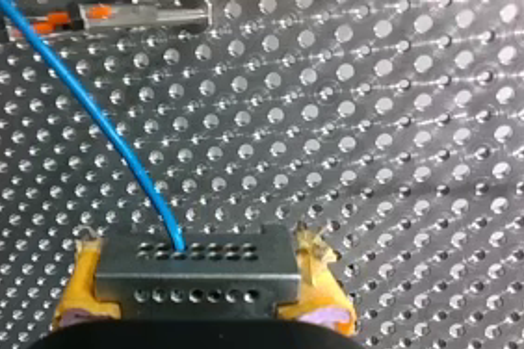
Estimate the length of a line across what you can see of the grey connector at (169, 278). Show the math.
Real size ~ 4.2 cm
Opposite edges: (95, 283), (295, 270)
Size in pixels = sqrt((295 - 95)**2 + (283 - 270)**2) = 200 px
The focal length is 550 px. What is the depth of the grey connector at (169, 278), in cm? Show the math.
Depth = focal length * real size / size in pixels = 550 * 4.2 / 200 = 11.6 cm
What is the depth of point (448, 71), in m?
0.29
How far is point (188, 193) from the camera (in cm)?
36.6
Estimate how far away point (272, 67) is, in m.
0.32
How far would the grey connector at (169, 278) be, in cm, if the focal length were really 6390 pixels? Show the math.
Depth = focal length * real size / size in pixels = 6390 * 4.2 / 200 = 134.2 cm
